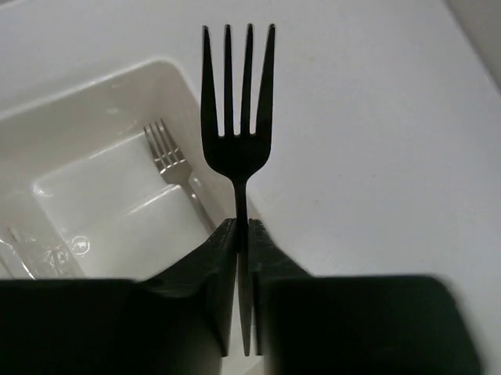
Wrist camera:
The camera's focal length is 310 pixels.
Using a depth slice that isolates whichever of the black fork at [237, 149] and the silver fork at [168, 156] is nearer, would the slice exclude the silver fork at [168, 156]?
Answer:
yes
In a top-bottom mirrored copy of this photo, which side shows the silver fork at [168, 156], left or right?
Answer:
left
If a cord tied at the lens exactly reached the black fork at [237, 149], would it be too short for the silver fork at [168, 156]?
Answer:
yes
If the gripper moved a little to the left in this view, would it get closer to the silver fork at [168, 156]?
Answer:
yes
